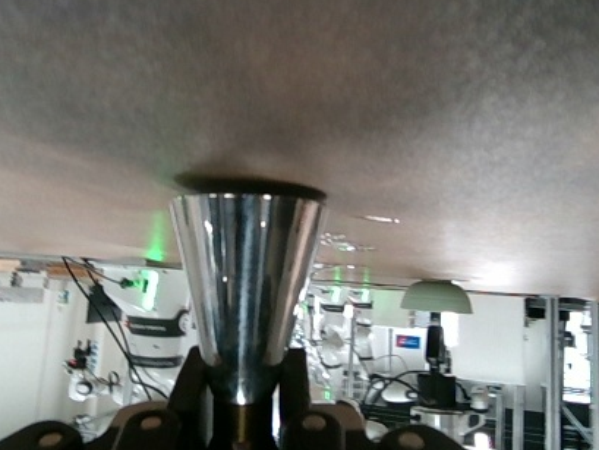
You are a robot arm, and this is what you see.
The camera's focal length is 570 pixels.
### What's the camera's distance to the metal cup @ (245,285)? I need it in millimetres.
130 millimetres

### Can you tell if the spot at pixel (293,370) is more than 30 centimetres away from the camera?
no

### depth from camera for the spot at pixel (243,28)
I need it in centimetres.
5.1 centimetres

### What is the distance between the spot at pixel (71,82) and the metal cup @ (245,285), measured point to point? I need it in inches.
2.8 inches

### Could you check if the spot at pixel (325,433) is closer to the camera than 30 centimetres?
yes

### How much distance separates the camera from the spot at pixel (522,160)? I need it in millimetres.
94 millimetres

